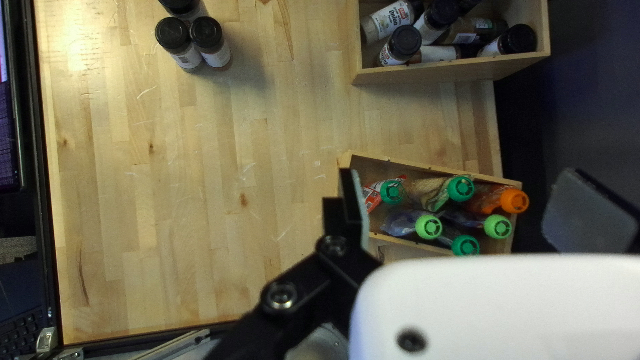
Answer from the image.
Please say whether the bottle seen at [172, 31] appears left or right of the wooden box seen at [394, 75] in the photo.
Left.
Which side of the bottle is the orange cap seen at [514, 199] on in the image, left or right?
Right.
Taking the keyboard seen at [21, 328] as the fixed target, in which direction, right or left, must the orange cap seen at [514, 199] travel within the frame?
Left.
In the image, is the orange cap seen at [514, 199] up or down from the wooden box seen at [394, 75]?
Down.
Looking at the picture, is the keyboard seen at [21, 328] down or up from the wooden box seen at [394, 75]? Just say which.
Down.
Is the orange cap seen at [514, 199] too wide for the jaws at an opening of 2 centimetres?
Yes.
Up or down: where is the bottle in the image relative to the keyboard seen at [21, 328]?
Up.
